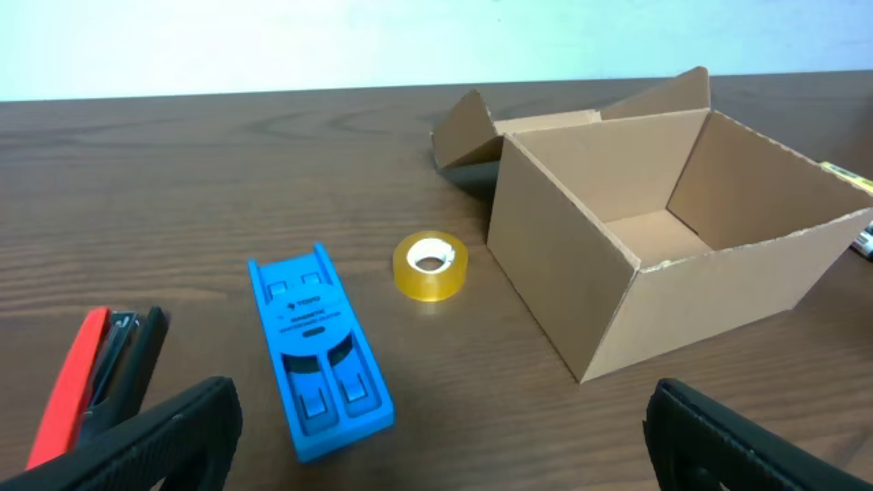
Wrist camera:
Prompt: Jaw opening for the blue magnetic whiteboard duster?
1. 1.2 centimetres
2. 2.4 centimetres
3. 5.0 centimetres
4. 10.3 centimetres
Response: 3.

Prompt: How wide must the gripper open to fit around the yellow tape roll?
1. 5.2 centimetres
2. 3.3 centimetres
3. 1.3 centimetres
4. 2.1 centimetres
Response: 1.

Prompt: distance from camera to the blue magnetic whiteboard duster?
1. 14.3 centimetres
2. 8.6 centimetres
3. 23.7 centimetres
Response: 3.

